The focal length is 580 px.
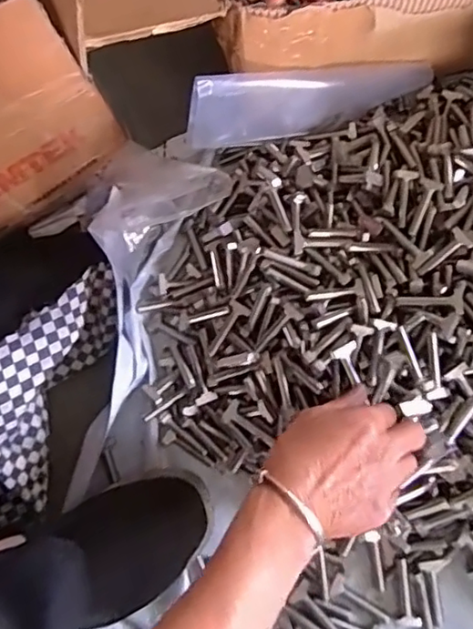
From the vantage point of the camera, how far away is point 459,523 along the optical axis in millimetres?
539

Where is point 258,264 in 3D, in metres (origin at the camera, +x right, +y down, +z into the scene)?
(0.020, -0.051, 0.531)

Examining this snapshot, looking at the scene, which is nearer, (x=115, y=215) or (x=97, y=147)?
(x=115, y=215)

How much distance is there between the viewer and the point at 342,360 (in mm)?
497

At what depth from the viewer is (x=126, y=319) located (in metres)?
0.564

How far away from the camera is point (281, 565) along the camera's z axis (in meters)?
0.397

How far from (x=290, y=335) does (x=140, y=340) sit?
0.486ft

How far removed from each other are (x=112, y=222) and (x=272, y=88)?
18.6cm

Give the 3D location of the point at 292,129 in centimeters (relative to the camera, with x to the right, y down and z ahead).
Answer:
(5.4, -18.4, 54.2)

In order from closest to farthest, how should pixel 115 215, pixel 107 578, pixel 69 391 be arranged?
1. pixel 115 215
2. pixel 107 578
3. pixel 69 391

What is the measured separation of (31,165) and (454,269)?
1.256ft

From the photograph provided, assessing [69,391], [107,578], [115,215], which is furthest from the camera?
[69,391]

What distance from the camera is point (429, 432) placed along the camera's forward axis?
1.589 feet

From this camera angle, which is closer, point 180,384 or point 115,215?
point 115,215

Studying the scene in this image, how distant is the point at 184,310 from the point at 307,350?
0.133 m

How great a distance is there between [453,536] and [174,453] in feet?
0.830

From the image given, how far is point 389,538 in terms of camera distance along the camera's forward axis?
53.9 cm

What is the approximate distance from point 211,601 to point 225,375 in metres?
0.211

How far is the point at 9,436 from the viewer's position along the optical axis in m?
0.545

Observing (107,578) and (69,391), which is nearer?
(107,578)

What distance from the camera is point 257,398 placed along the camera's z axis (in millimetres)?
542

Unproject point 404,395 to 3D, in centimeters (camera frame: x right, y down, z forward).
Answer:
(13.7, 6.0, 49.0)

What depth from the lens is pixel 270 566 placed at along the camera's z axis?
38.9cm
